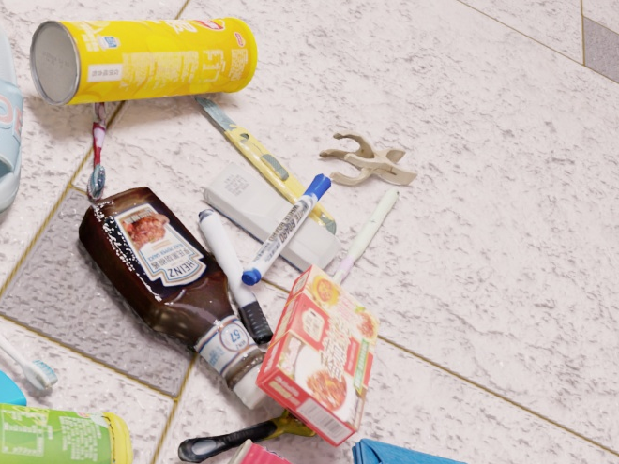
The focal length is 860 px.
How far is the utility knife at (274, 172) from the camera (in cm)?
80.5
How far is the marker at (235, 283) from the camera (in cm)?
70.0
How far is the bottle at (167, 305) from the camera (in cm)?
65.1
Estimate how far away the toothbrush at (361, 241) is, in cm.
78.1
